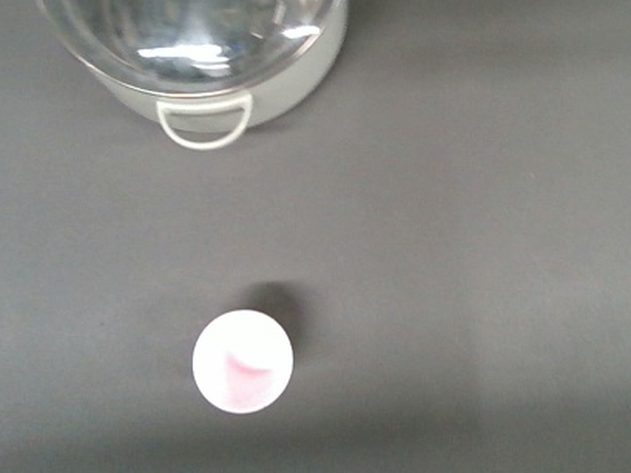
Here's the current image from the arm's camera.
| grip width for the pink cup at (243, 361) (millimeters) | 81 |
